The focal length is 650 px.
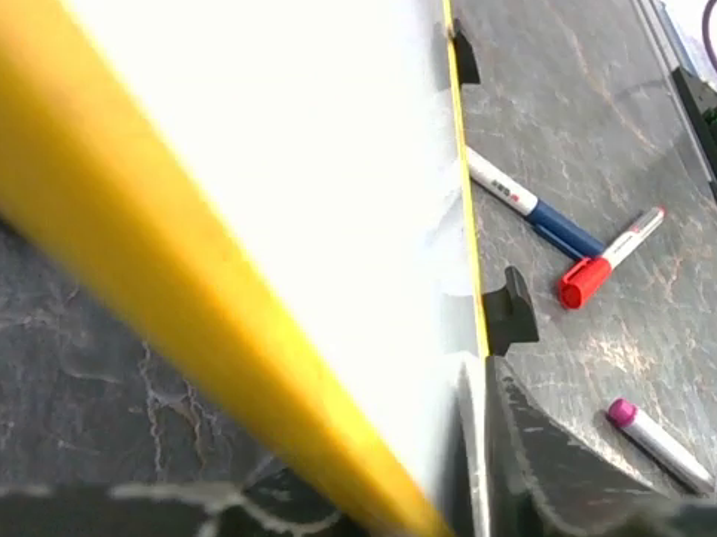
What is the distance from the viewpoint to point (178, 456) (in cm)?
16.2

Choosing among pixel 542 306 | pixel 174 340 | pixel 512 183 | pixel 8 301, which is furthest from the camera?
pixel 512 183

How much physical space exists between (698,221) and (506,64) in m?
0.17

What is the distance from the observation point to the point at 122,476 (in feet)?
0.51

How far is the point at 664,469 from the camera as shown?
241 mm

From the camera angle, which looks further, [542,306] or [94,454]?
[542,306]

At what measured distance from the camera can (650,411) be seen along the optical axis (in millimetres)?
260

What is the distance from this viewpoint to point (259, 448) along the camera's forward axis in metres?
0.17

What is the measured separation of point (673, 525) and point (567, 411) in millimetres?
217

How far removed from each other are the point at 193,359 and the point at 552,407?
20.6 centimetres

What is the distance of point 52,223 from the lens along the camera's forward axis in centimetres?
4.4

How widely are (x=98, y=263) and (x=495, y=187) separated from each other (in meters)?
0.27

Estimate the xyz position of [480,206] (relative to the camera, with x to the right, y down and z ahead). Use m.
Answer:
(0.056, -0.028, 0.290)

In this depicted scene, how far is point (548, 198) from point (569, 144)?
6.9 cm

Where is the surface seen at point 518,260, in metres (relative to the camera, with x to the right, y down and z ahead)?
(0.071, -0.004, 0.278)

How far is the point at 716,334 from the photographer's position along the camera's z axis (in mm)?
327

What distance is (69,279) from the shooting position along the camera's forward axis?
0.18m

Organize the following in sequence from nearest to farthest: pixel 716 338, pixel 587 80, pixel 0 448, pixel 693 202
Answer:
pixel 0 448, pixel 716 338, pixel 693 202, pixel 587 80

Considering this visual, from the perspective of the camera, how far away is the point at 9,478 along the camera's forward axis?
145mm

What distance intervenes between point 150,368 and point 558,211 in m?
0.22

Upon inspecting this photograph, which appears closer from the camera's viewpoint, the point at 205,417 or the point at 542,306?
the point at 205,417

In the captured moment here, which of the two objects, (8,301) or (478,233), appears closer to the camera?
(8,301)

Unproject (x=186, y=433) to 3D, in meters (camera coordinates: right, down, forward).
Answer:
(-0.042, 0.041, 0.167)
